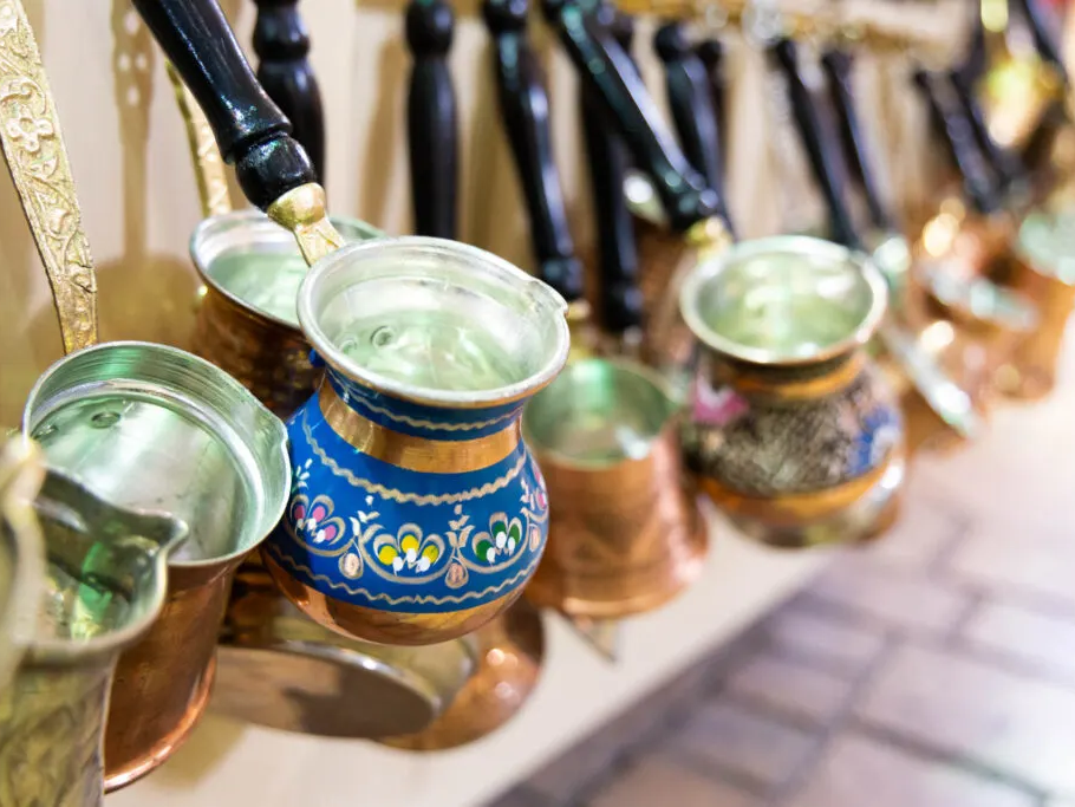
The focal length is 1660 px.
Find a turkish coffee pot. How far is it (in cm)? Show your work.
Position in the image: (930, 301)
Endpoints: (825, 54), (977, 433)
Size in the image = √((977 − 825)² + (433 − 54)²) = 408 px
Real size ≈ 18.5 cm
Distance from the camera = focal length × real size / size in the image = 1660 × 18.5 / 408 = 75.3 cm
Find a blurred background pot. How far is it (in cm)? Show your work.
Position in the image: (790, 391)
Endpoints: (771, 239), (809, 544)
Size in the image = √((809 − 771)² + (544 − 239)²) = 307 px
Real size ≈ 10.8 cm
Distance from the camera = focal length × real size / size in the image = 1660 × 10.8 / 307 = 58.4 cm
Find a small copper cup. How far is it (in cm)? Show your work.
Position in the image: (611, 494)
Endpoints: (597, 358), (624, 614)
Size in the image = √((624 − 597)² + (614 − 358)²) = 257 px
Real size ≈ 8.8 cm
Distance from the camera = focal length × real size / size in the image = 1660 × 8.8 / 257 = 56.8 cm
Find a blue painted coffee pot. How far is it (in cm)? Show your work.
Position in the image: (418, 441)
Endpoints: (389, 640), (443, 241)
Size in the image = √((443 − 389)² + (640 − 241)²) = 403 px
Real size ≈ 10.1 cm
Distance from the camera = focal length × real size / size in the image = 1660 × 10.1 / 403 = 41.6 cm
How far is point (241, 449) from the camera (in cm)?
42.2
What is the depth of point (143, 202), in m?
0.482
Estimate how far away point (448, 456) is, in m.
0.408
